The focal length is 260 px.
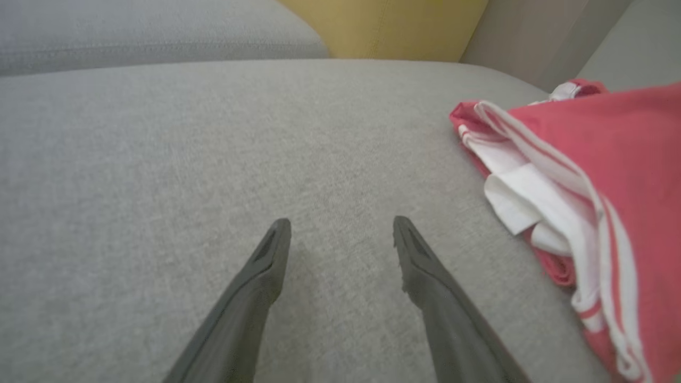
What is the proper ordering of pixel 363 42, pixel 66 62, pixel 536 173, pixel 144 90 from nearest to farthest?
pixel 536 173 < pixel 144 90 < pixel 66 62 < pixel 363 42

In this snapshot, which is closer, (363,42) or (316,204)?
(316,204)

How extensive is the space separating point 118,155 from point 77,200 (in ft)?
0.112

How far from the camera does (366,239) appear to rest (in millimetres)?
132

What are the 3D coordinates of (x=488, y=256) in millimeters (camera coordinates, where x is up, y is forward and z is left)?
(-29, 139, -80)

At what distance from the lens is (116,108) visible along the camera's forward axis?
16.3cm

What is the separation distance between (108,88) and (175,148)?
9.1 cm

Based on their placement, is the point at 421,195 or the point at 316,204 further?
the point at 421,195

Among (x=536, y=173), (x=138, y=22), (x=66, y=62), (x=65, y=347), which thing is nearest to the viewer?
(x=65, y=347)

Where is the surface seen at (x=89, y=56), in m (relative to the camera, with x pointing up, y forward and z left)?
(0.188, 0.314, 0.321)

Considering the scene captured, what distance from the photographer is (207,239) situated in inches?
4.47

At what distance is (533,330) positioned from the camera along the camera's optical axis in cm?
11.2

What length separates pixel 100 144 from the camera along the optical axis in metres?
0.139

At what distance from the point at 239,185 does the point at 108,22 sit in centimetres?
41.2

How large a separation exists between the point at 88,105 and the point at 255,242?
155 millimetres

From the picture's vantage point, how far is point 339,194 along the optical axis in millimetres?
149

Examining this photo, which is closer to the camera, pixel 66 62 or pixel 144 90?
pixel 144 90

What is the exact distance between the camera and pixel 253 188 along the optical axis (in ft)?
0.454

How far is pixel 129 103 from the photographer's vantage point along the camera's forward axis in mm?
169

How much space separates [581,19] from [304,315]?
715 mm

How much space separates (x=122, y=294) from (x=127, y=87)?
0.165 meters

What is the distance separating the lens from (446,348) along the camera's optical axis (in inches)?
2.53

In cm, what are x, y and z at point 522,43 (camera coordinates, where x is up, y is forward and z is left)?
(34.1, 53.7, -39.0)
